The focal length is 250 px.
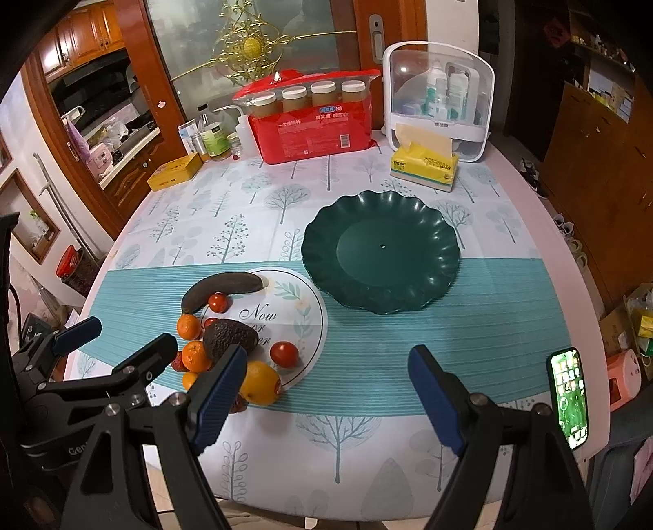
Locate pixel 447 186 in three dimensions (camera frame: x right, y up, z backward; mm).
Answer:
(241, 189, -433)

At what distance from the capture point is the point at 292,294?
359 mm

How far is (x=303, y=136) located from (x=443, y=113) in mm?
332

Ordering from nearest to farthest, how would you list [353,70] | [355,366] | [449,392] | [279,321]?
[449,392] → [355,366] → [279,321] → [353,70]

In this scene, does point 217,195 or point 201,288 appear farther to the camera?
point 217,195

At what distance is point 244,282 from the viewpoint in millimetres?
354

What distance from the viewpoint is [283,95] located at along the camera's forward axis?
0.43 m

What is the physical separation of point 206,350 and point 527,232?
22.80 inches

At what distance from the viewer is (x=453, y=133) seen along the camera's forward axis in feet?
1.43

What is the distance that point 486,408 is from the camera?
0.07 meters

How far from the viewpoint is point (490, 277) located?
329mm

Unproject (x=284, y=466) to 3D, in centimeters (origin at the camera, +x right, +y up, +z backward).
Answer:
(-5.0, -21.7, -22.8)

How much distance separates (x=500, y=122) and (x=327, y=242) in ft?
10.68

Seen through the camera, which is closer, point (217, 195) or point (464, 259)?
point (464, 259)

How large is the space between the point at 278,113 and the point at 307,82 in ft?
0.32

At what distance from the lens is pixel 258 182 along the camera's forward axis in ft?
1.79

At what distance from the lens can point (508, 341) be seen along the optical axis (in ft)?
0.89

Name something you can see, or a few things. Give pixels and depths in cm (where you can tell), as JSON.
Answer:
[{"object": "lit phone", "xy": [569, 397]}, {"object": "orange", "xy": [260, 383], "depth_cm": 24.9}, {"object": "empty dark green scalloped plate", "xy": [381, 248], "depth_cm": 37.6}]
